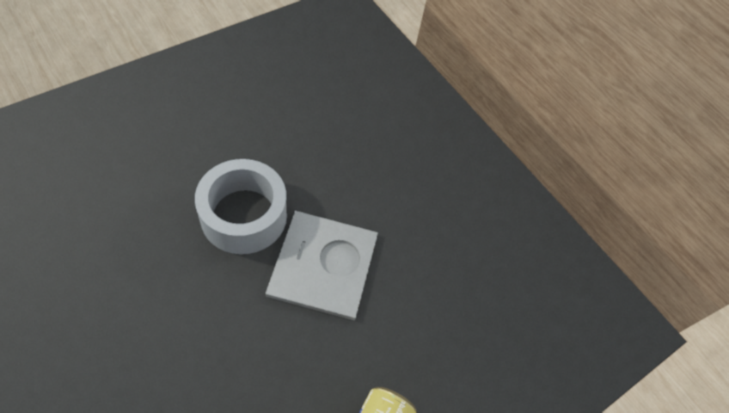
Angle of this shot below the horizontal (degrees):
59 deg
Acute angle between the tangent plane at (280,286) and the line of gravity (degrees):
90 deg
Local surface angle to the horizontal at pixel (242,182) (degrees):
90 deg
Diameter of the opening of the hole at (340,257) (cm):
4.9 centimeters
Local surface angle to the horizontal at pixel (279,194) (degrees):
0 deg
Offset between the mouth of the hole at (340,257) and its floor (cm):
0.7 centimeters
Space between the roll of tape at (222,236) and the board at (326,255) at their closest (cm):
0.7 centimeters
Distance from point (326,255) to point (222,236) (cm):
12.6 centimeters
